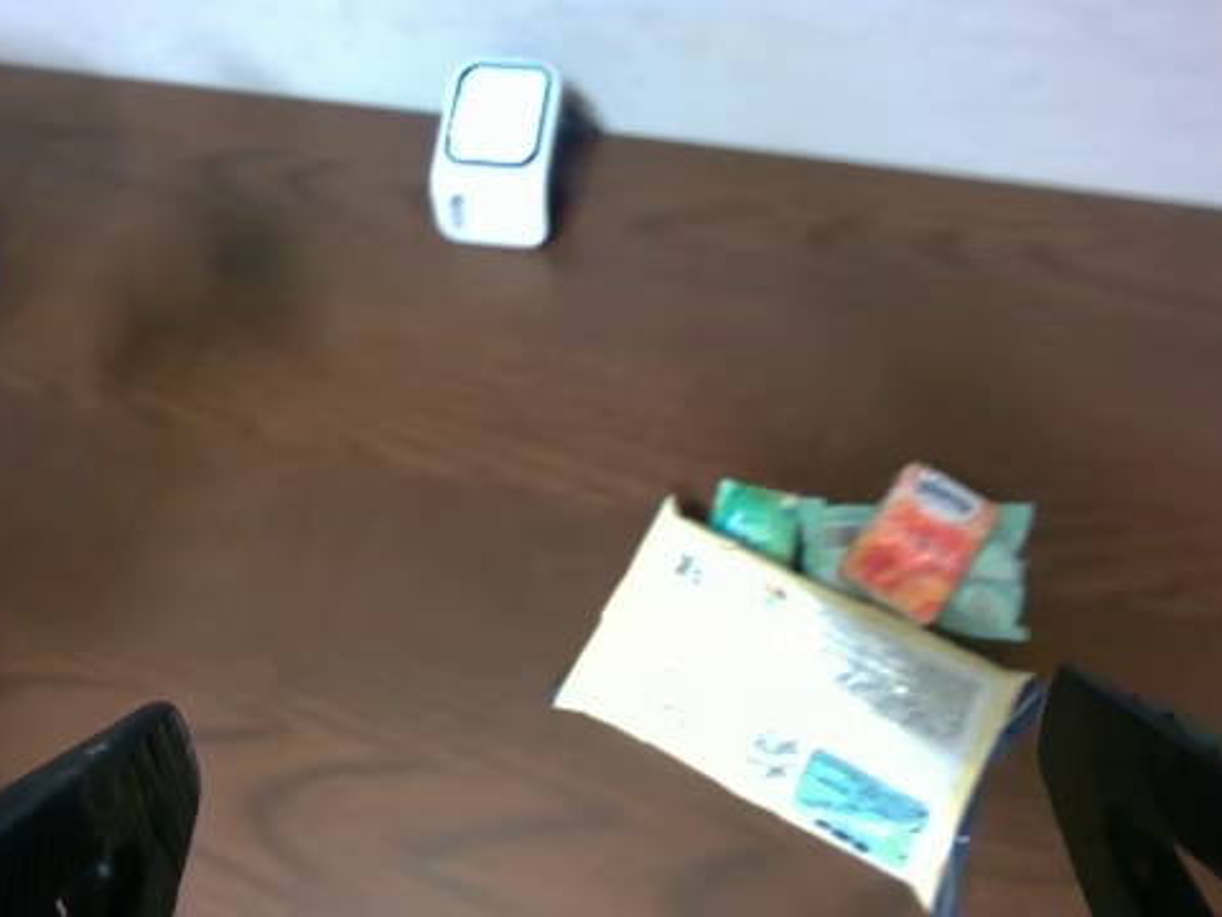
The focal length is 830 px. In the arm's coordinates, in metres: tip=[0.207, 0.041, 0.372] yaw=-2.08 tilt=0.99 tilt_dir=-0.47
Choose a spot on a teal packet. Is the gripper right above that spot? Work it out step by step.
Teal packet: pixel (752, 513)
Spot straight below the gripper: below the image
Gap right in the image: about 0.071 m
Gap up in the image: about 0.214 m
Image right, in the arm's axes = (cos(yaw), sin(yaw)) = (cos(-2.08), sin(-2.08)) = (-0.487, -0.873)
Image up, in the arm's axes = (-sin(yaw), cos(yaw)) = (0.873, -0.487)
Move = gap right * image right + gap up * image up = 0.071 * (-0.487, -0.873) + 0.214 * (0.873, -0.487) = (0.152, -0.166) m
Goal = tip + move = (0.207, 0.041) + (0.152, -0.166) = (0.359, -0.125) m
Distance to move = sqrt(0.152^2 + (-0.166)^2) = 0.225 m
Lined up (within 0.02 m)? 0.225 >= 0.02, so no
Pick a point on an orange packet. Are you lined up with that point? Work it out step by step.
Orange packet: pixel (912, 556)
Spot straight below the gripper: below the image
Gap right in the image: about 0.146 m
Gap up in the image: about 0.164 m
Image right, in the arm's axes = (cos(yaw), sin(yaw)) = (cos(-2.08), sin(-2.08)) = (-0.487, -0.873)
Image up, in the arm's axes = (-sin(yaw), cos(yaw)) = (0.873, -0.487)
Move = gap right * image right + gap up * image up = 0.146 * (-0.487, -0.873) + 0.164 * (0.873, -0.487) = (0.072, -0.207) m
Goal = tip + move = (0.207, 0.041) + (0.072, -0.207) = (0.279, -0.166) m
Distance to move = sqrt(0.072^2 + (-0.207)^2) = 0.219 m
Lined up (within 0.02 m)? 0.219 >= 0.02, so no
